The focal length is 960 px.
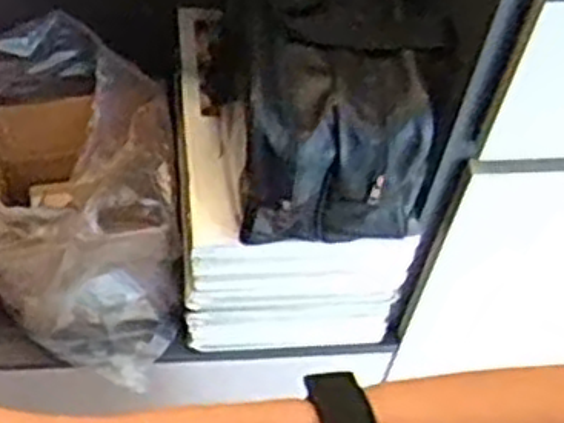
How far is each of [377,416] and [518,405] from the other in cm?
5.6

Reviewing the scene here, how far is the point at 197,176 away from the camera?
3.022 ft

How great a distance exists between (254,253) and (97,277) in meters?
0.188

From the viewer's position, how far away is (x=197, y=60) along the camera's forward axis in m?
0.996

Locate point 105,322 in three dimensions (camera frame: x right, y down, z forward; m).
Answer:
(-0.187, 0.117, 1.001)

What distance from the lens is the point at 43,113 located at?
38.47 inches

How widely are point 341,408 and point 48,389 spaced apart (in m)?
0.724

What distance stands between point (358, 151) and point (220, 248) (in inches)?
7.32

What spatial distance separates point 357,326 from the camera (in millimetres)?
1046

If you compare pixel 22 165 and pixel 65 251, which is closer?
pixel 65 251

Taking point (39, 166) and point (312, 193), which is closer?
point (312, 193)

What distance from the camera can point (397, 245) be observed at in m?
0.892

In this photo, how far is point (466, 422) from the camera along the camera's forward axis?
1.284ft

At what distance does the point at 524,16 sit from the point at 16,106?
0.527 m

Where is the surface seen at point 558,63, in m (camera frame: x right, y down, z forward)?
(0.195, -0.105, 0.711)

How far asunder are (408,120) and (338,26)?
110 millimetres

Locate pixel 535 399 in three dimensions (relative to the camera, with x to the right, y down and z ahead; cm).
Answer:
(10.1, 7.6, 40.1)

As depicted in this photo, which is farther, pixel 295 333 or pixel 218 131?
pixel 295 333

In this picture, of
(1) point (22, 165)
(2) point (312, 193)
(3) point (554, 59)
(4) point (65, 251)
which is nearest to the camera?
(3) point (554, 59)

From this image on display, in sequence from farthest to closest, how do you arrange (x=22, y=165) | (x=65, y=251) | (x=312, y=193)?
1. (x=22, y=165)
2. (x=65, y=251)
3. (x=312, y=193)

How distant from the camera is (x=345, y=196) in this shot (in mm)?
790

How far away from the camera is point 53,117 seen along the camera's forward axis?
98.0 cm

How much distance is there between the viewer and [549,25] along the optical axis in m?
0.669
